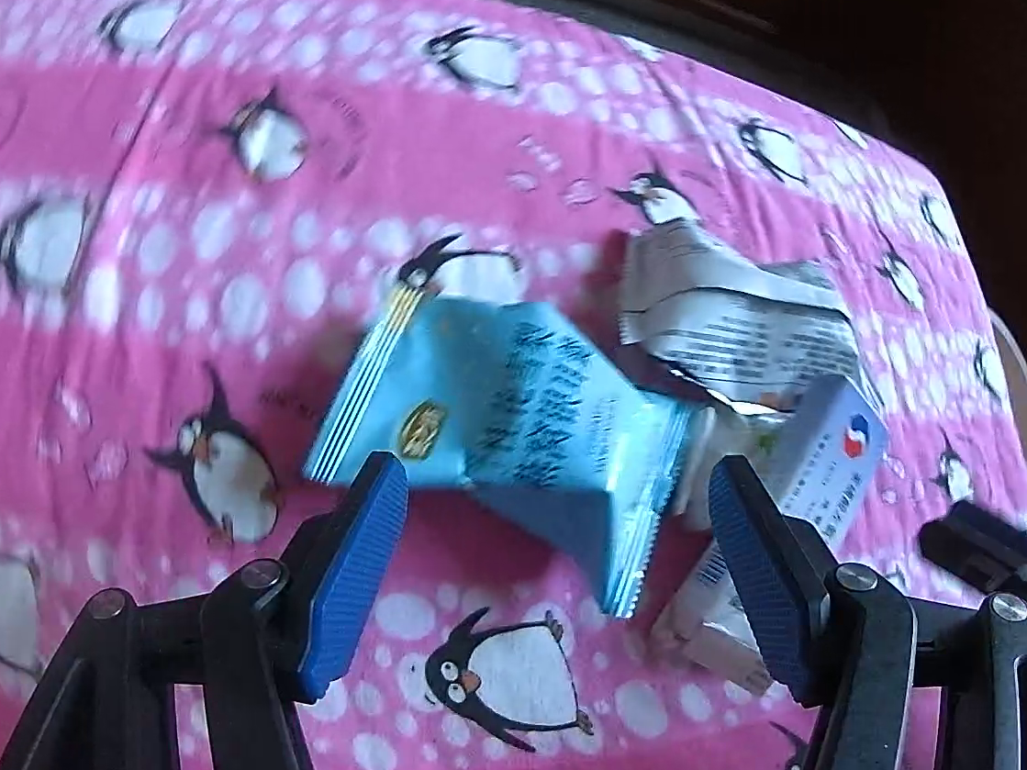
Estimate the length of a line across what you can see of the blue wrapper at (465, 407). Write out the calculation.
Real size ≈ 11.7 cm
Edges: (355, 357), (667, 499)
Size in pixels = √((667 − 355)² + (499 − 357)²) = 343 px
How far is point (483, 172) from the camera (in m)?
0.25
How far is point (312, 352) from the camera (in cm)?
19.1
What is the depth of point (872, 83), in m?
1.39
